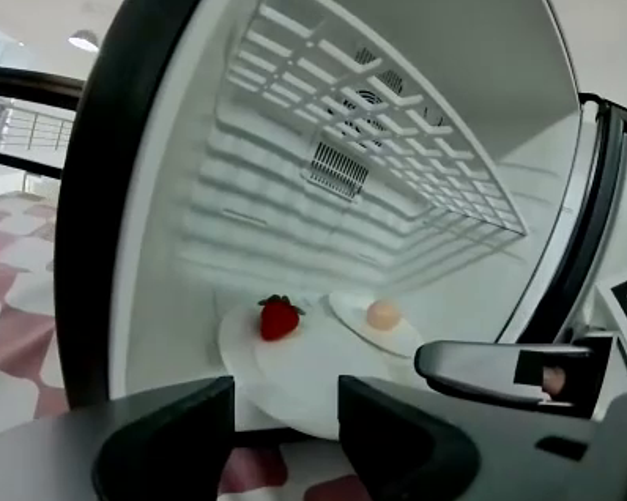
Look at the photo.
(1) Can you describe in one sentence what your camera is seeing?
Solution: I'm looking into an open, mostly empty white fridge-like compartment with a wire-style shelf above and a strawberry and a round, pale peach-coloured item on white plates below.
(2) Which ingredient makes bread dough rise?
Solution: Yeast
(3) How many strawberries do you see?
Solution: Just one
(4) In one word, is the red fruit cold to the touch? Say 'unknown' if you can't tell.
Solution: Unknown
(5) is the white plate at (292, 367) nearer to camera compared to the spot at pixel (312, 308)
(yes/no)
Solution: Yes.
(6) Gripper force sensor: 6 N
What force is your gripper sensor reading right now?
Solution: My gripper force sensor reads 6 N.
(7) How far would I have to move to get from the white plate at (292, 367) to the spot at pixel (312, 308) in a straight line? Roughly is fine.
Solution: 11 centimetres.
